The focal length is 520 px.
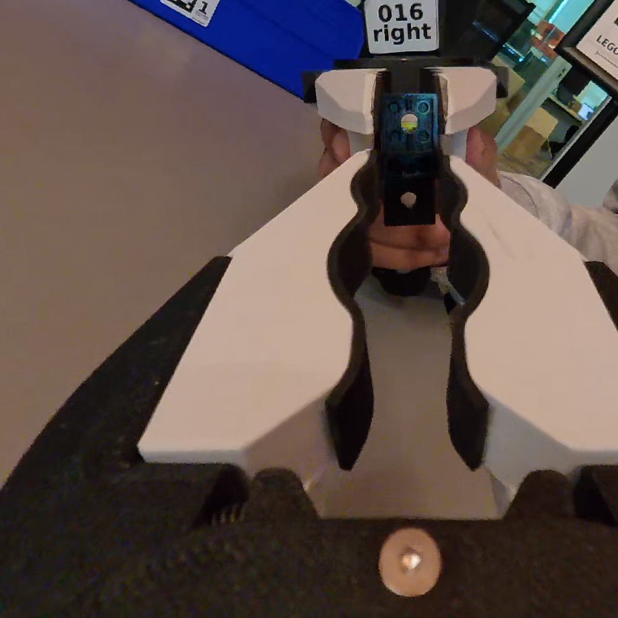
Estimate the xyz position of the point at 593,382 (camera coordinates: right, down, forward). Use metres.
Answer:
(0.039, 0.010, 0.069)

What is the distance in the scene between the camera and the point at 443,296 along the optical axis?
355 millimetres

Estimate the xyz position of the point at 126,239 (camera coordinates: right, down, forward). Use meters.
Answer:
(-0.074, -0.033, 0.243)

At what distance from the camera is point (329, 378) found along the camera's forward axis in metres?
0.077

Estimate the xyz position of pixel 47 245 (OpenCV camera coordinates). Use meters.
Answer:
(-0.095, -0.027, 0.221)

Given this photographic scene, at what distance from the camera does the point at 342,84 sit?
0.172m

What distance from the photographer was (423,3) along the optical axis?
24.5cm

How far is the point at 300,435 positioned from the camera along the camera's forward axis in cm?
7.2

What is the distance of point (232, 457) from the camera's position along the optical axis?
0.233 feet

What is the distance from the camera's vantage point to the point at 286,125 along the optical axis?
429 millimetres

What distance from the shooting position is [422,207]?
0.149 meters

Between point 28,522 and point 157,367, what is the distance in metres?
0.021

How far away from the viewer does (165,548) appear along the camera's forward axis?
61 mm
